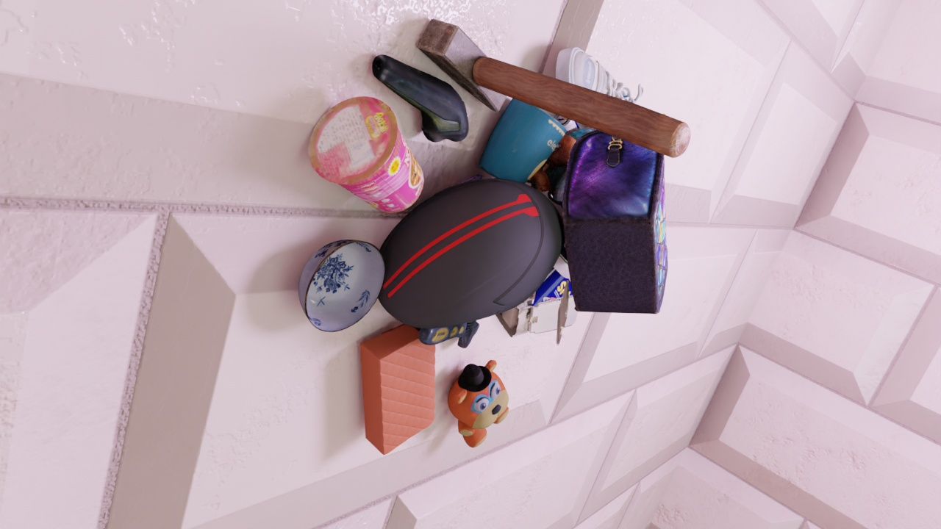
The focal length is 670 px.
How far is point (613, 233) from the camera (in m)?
0.861
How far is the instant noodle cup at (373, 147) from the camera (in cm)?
71.2
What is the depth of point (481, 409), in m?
1.079
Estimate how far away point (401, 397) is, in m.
0.915
